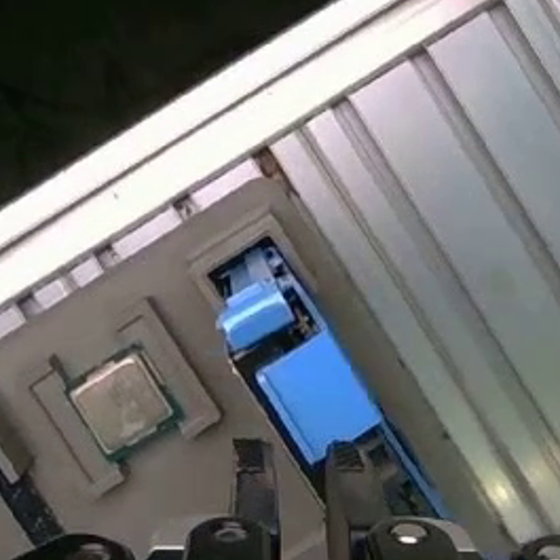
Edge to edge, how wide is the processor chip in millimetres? approx. 33 mm
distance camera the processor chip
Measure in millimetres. approx. 337 mm
